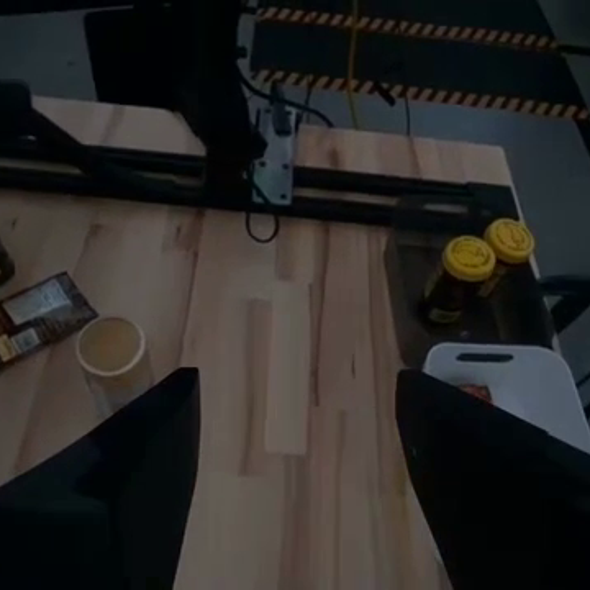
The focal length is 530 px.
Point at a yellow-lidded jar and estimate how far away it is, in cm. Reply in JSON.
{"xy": [467, 259], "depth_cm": 52.7}
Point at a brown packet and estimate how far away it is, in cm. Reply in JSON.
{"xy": [30, 320], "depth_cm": 56.4}
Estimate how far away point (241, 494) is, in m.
0.494
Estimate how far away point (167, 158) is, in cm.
72.2
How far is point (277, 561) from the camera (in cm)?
46.5
